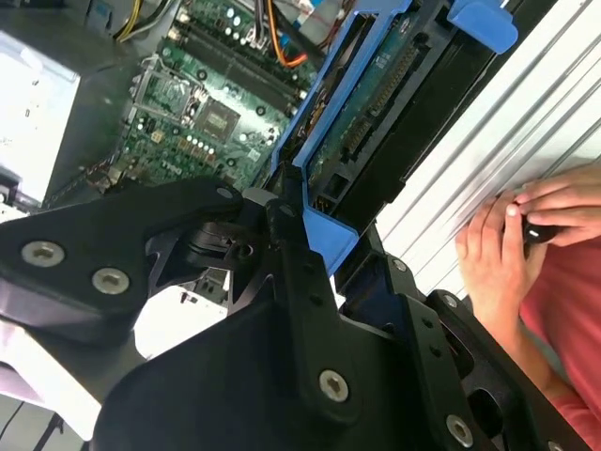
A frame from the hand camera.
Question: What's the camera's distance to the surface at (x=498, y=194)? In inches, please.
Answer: 19.7

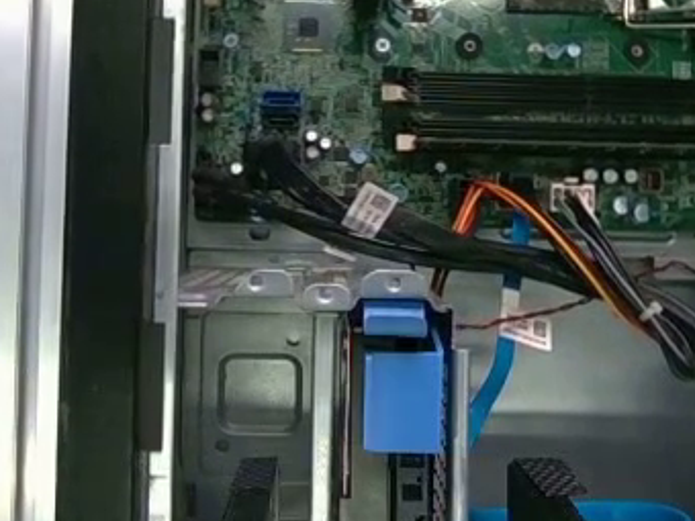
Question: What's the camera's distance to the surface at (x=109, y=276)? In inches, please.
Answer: 7.8

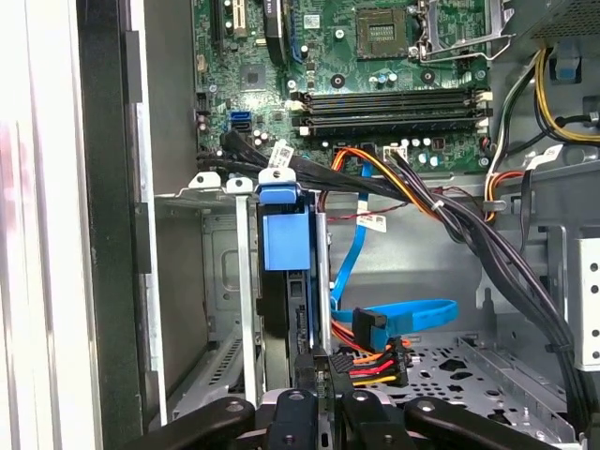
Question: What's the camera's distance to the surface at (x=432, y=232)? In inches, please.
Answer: 13.1

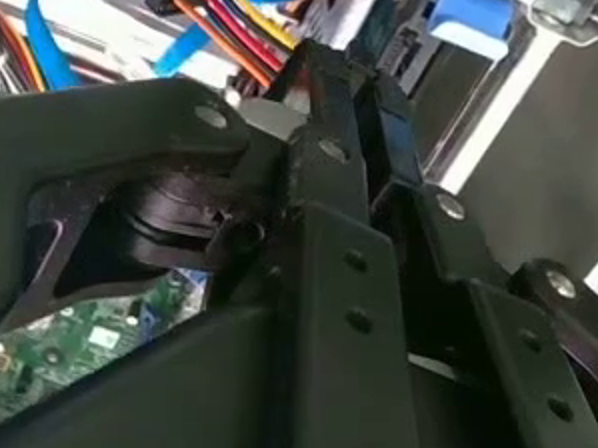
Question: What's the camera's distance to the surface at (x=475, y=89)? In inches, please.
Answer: 7.0

